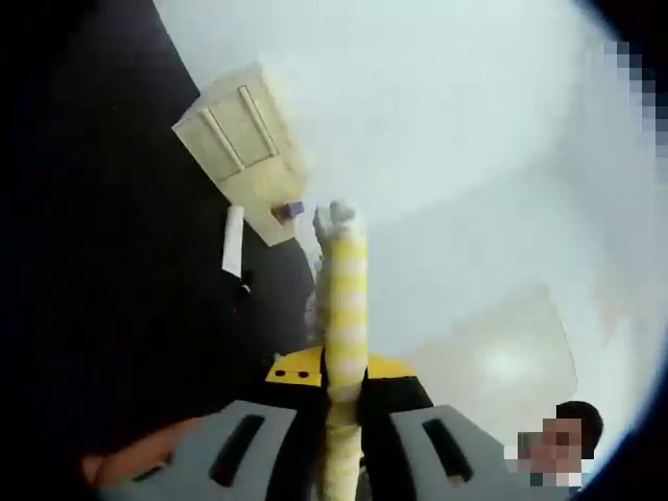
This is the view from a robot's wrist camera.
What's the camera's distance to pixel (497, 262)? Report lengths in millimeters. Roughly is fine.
Approximately 715 mm
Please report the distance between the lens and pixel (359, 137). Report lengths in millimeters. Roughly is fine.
Approximately 640 mm
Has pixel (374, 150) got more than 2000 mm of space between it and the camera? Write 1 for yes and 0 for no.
0
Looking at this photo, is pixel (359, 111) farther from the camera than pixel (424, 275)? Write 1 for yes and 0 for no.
0
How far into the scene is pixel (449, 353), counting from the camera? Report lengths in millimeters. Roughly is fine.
Approximately 619 mm
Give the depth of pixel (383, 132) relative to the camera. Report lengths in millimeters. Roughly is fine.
Approximately 641 mm
